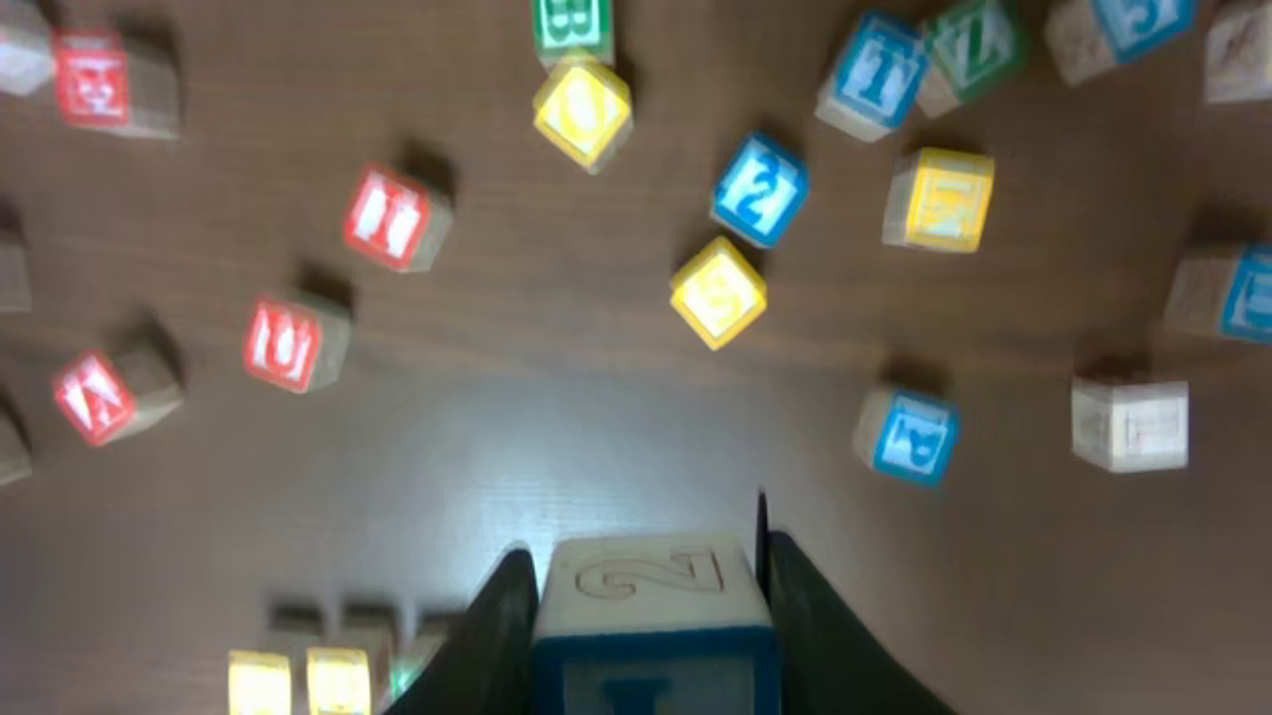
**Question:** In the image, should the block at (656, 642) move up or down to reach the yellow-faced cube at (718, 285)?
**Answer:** Up.

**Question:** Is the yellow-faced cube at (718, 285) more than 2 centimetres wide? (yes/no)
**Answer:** Yes.

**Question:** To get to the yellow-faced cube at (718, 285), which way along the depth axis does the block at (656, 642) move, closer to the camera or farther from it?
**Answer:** Farther.

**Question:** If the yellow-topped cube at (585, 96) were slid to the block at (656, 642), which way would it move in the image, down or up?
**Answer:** Down.

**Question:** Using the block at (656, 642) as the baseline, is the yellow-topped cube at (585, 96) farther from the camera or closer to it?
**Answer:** Farther.

